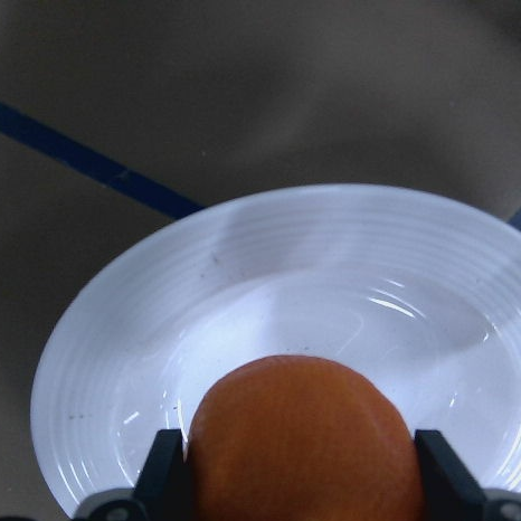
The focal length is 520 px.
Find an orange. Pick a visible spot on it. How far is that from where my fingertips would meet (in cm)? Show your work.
Where the fingertips would meet: at (295, 455), depth ~ 16.0 cm
Orange: at (301, 450), depth ~ 12.5 cm
Forward = object depth - fingertip depth = 12.5 - 16.0 = -3.5 cm
Right of the fingertips ~ -0.1 cm
Down from the fingertips ~ -1.4 cm
Distance = sqrt(forward**2 + right**2 + down**2) = sqrt((-3.5)**2 + (-0.1)**2 + (-1.4)**2) = 3.8 cm
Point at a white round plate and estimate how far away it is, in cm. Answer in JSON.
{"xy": [410, 287], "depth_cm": 19.2}
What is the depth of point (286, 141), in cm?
17.9
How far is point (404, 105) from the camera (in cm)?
17.5
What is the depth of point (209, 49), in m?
0.164
